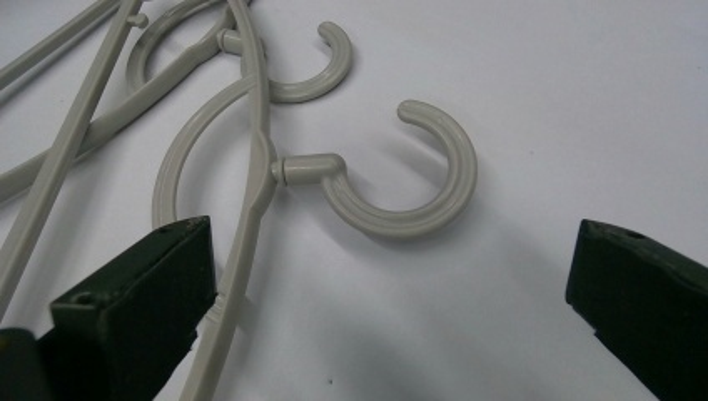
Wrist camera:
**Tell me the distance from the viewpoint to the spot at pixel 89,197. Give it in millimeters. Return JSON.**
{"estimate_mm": 173}

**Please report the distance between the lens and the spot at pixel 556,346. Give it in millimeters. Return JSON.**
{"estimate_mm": 126}

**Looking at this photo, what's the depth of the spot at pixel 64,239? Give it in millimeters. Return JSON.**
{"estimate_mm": 162}

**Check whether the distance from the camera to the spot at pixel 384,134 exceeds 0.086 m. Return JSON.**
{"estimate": true}

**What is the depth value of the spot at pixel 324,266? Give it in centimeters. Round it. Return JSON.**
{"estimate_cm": 15}

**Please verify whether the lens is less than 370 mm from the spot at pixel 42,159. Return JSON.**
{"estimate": true}

